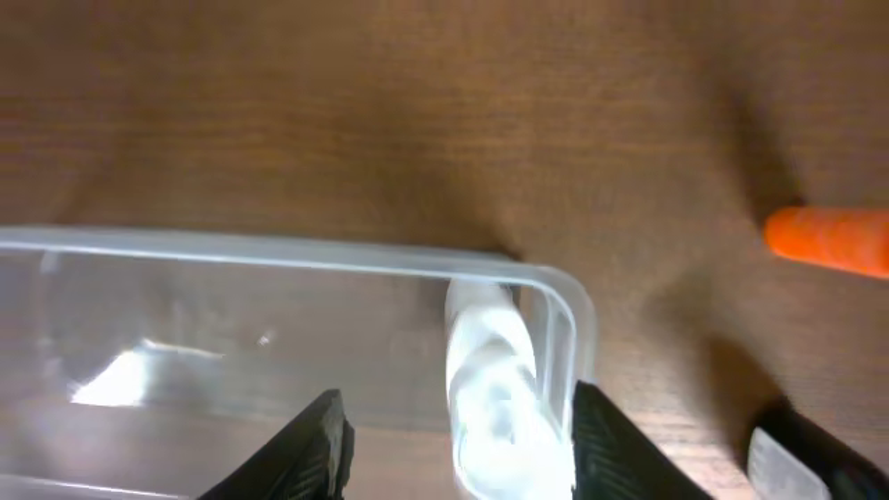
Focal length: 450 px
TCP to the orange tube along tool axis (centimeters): 10.8
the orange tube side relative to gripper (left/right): right
